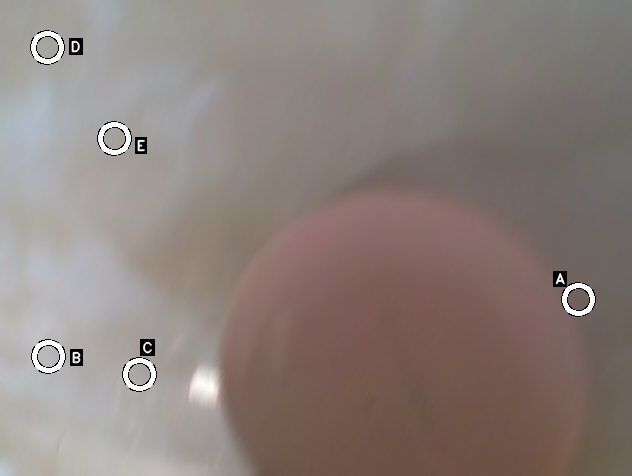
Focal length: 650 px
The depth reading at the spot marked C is 113 millimeters.
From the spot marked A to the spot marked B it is 92 millimeters.
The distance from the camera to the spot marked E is 108 millimeters.
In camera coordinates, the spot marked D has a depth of 111 millimeters.
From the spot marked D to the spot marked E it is 19 millimeters.
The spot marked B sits 120 millimeters from the camera.
